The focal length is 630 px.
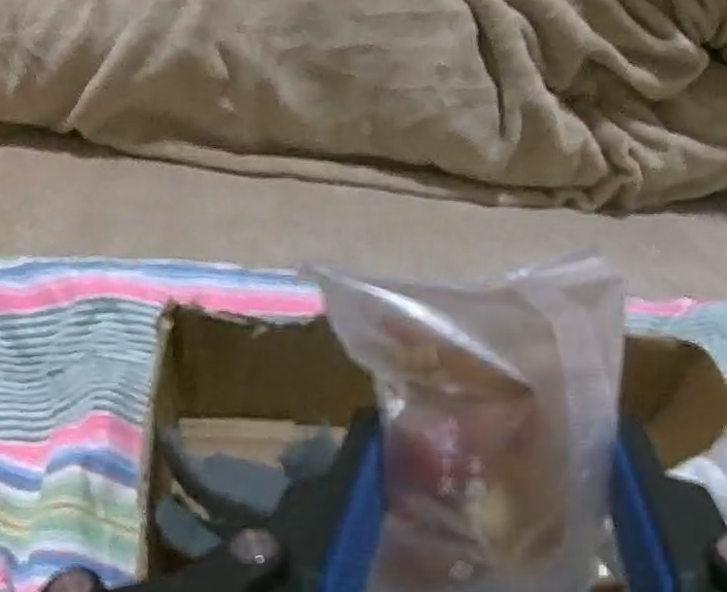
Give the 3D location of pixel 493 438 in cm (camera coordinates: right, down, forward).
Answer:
(2.0, 2.3, 9.9)

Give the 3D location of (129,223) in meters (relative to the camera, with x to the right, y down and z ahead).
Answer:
(-0.159, -0.046, 0.402)

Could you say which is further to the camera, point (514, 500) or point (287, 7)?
point (287, 7)

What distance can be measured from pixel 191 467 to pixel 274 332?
7.0cm

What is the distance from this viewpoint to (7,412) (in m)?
0.270

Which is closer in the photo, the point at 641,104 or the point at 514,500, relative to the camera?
the point at 514,500

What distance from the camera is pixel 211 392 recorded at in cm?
26.6

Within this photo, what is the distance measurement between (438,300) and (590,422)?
35 mm

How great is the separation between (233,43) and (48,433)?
285 millimetres

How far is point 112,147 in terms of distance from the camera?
44.7 centimetres

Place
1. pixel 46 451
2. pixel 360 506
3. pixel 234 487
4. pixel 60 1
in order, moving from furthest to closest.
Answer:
pixel 60 1
pixel 46 451
pixel 234 487
pixel 360 506

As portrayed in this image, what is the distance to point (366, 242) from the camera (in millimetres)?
445

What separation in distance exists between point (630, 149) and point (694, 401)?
30.7cm

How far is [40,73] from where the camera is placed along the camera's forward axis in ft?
1.289

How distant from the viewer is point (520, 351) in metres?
0.098

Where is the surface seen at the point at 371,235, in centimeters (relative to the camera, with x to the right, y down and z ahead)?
(0.6, -4.3, 45.3)

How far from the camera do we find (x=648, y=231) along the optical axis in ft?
1.809

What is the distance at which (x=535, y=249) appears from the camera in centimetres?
48.7

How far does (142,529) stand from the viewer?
6.94 inches

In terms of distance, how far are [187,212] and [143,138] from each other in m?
0.078

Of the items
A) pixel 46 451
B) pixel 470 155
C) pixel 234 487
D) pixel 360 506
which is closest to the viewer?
pixel 360 506

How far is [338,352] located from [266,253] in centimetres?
17.1

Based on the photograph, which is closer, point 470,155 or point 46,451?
point 46,451
